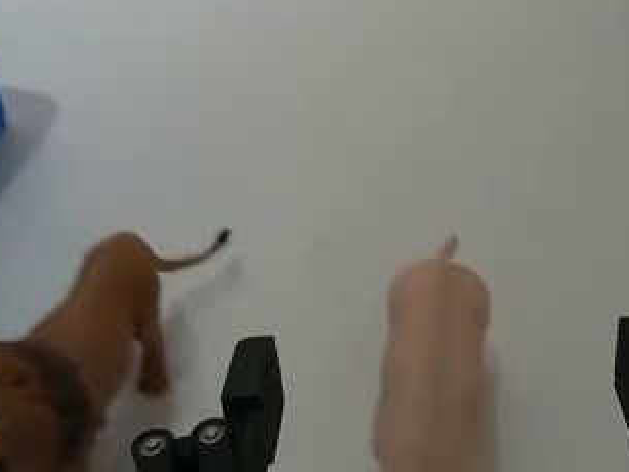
How far does pixel 21,52 lie from the point of view of this shot? No need to be exact. Answer in a sentence.
Answer:
The distance between the lens and pixel 21,52 is 0.38 metres.
Judge whether pixel 99,56 lies more than 0.2 metres away from the camera. Return a boolean.
Answer:
true
What's the range from the camera to pixel 382,111? No need to be exact. Answer in a sentence.
Answer:
The distance between the lens and pixel 382,111 is 0.35 metres.
Checking: how far is pixel 326,392 from my camera right now? No need to be exact. Answer in a sentence.
Answer:
From the lens, pixel 326,392 is about 0.26 metres away.
Is it pixel 160,392 or pixel 66,50 that's closer to the camera? Answer in a sentence.
Answer:
Looking at pixel 160,392 and pixel 66,50, what sits nearer the lens is pixel 160,392.
What distance separates pixel 490,107 from the camera? No need to be exact. Answer in a sentence.
Answer:
From the viewpoint of this photo, pixel 490,107 is 0.35 metres away.
What's the as-the-crow-flies distance from pixel 66,50 to pixel 490,107? No need to be exact. Answer in a sentence.
Answer:
Measured in 3D, the distance from pixel 66,50 to pixel 490,107 is 0.20 metres.
